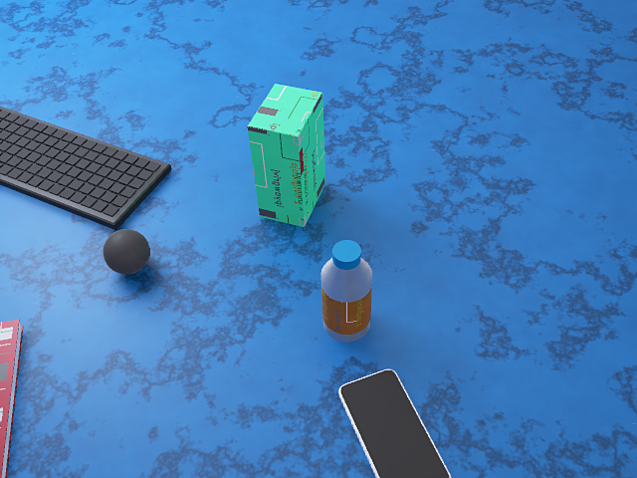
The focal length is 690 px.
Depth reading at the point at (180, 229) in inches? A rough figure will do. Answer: 36 in.
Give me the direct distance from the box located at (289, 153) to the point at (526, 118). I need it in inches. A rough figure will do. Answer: 17 in.
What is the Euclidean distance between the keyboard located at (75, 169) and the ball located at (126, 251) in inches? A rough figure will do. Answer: 9 in.
